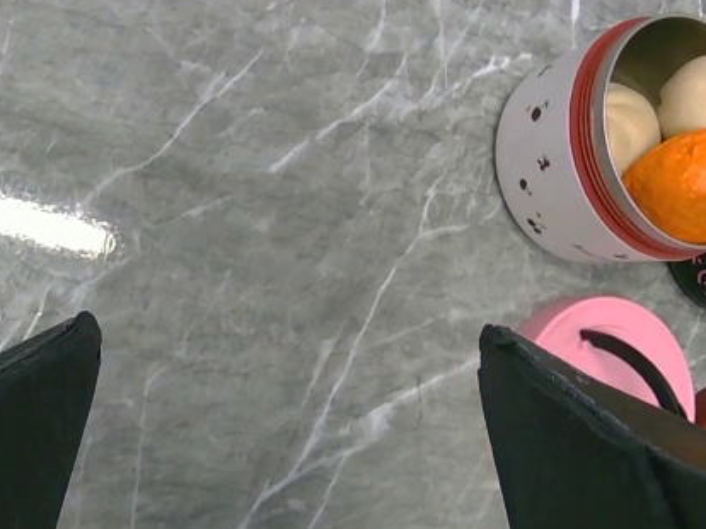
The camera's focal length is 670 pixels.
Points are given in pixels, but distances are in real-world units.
Question: Any idea how far the point at (497,415) is from the point at (534,188)?
Answer: Looks like 0.215 meters.

Question: Which is nearer to the camera, would you say: the point at (434,330) or the orange ball seen at (693,183)?
Answer: The orange ball seen at (693,183) is nearer the lens.

Question: I'd like the distance from the camera to the point at (19,526).
Answer: Maybe 0.109 meters.

Question: What's the z-distance of the point at (497,415) from the camera?
Answer: 0.137 meters, roughly.

Question: What's the depth to the point at (171,299)?
Answer: Estimated at 0.291 meters.

Question: Looking at this photo, what's the depth of the point at (418,195)?
Answer: Somewhere near 0.344 meters.

